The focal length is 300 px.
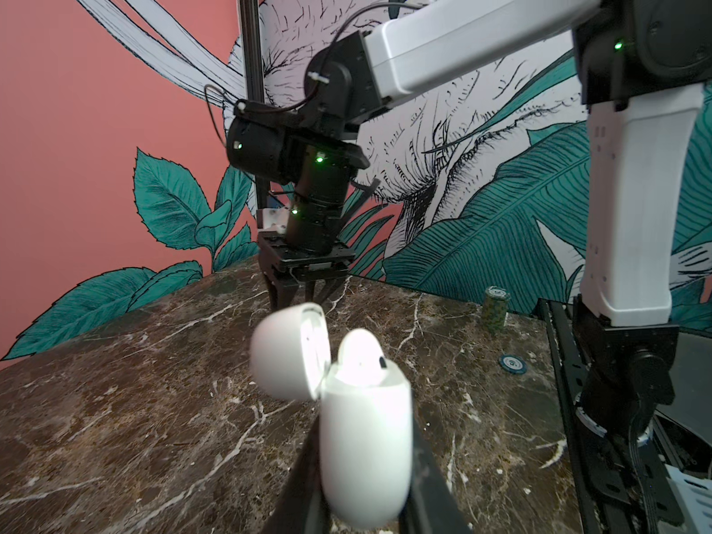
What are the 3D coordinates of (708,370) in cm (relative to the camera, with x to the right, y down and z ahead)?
(53.4, 14.6, 44.5)

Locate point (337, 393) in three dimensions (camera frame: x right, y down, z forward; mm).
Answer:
(-4, 24, 61)

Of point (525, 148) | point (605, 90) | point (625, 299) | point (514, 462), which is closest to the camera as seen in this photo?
point (605, 90)

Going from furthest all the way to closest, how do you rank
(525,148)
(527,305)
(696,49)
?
(527,305), (525,148), (696,49)

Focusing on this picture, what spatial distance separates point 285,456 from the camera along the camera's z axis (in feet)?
1.075

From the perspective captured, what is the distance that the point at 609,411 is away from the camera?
12.82 inches

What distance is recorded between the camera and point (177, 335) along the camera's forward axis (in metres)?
0.507

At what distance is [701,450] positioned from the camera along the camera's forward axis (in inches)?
13.15

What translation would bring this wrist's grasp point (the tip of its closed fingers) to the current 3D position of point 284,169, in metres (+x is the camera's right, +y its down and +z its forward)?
(-0.076, -0.143, 0.217)

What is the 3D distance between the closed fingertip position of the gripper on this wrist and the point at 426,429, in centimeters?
30.3

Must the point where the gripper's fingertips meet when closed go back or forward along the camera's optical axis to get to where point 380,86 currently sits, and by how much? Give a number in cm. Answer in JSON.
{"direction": "forward", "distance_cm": 15.4}

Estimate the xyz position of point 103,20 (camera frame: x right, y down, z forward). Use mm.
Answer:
(-420, -384, 495)

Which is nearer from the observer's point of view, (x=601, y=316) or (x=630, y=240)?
(x=630, y=240)

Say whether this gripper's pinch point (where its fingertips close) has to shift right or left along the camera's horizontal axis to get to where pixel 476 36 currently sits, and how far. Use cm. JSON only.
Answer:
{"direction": "right", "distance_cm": 9.3}

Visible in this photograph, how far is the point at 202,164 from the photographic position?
699mm

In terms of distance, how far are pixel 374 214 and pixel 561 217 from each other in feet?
1.306

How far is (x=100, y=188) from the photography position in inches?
21.14

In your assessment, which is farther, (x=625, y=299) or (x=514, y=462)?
(x=514, y=462)

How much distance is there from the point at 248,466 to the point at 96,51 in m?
0.642

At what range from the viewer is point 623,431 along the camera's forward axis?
0.322 m

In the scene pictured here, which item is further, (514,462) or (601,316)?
(514,462)

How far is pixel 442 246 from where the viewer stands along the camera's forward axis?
2.284 ft

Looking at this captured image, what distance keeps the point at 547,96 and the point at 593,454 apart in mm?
524

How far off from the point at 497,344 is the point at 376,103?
1.364 ft

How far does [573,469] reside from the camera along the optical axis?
1.034 feet

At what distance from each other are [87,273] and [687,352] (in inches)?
40.50

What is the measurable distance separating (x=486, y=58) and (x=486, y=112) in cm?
38.9
